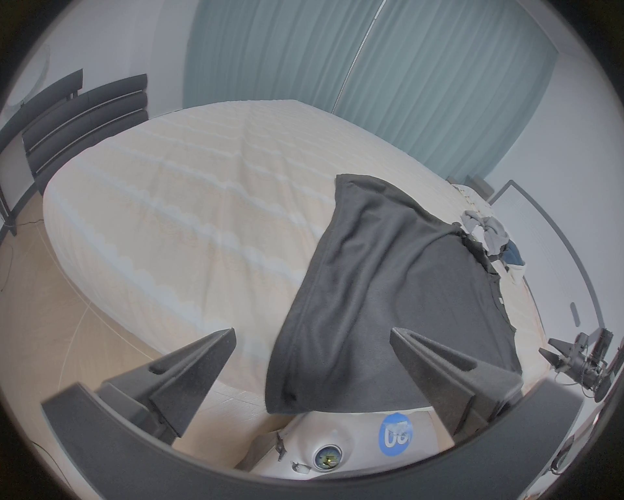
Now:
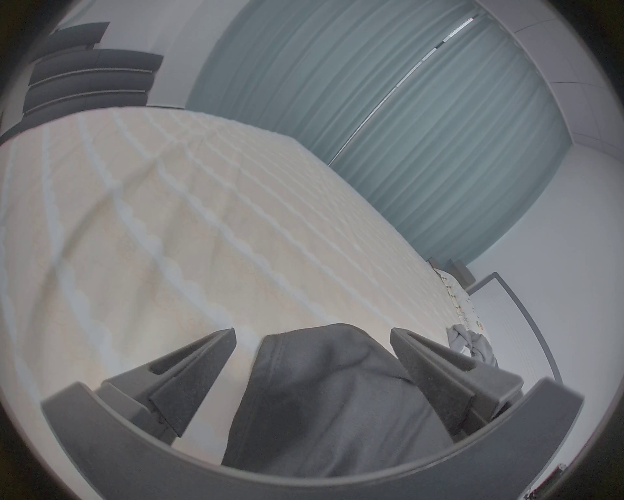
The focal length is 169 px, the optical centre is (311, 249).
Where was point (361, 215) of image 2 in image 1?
[370, 143]
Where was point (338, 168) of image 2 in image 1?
[341, 114]
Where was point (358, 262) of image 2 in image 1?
[373, 163]
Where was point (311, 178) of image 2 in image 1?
[325, 124]
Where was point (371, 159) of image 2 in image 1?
[368, 98]
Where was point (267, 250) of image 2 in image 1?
[322, 154]
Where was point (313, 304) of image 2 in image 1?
[352, 172]
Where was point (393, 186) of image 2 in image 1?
[394, 116]
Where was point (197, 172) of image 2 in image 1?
[268, 129]
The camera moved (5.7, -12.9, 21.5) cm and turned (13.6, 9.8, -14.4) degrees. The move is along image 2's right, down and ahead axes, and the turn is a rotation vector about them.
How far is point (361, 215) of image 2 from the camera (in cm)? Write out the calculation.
Match in image 1: (370, 143)
Lens distortion: too large to triangulate
Depth by eye ≈ 66.3 cm
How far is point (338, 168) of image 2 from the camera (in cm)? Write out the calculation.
Match in image 1: (341, 114)
Lens distortion: too large to triangulate
Depth by eye ≈ 126.1 cm
